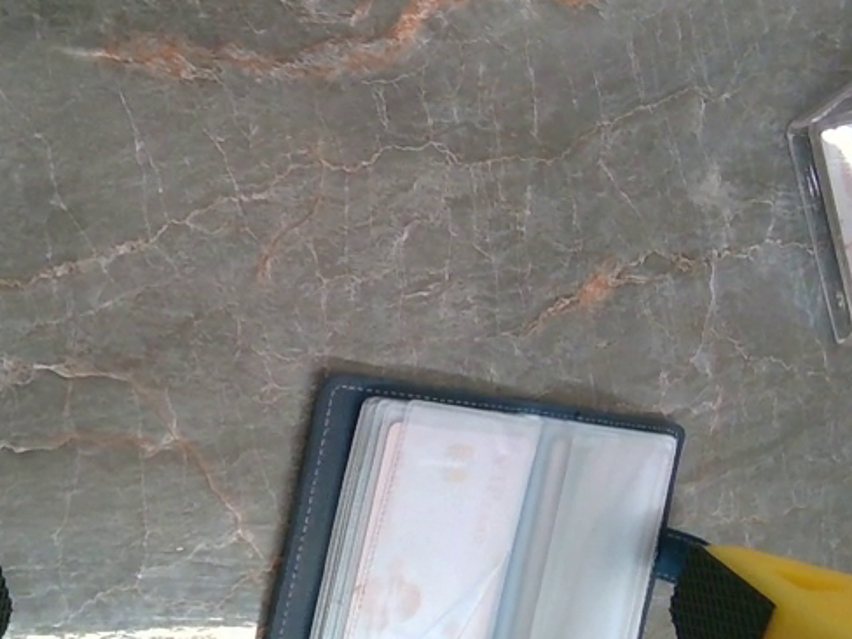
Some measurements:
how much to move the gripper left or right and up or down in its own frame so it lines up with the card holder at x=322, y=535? 0.005m left, then 0.075m down.
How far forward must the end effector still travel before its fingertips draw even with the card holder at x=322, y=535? 0.089m.
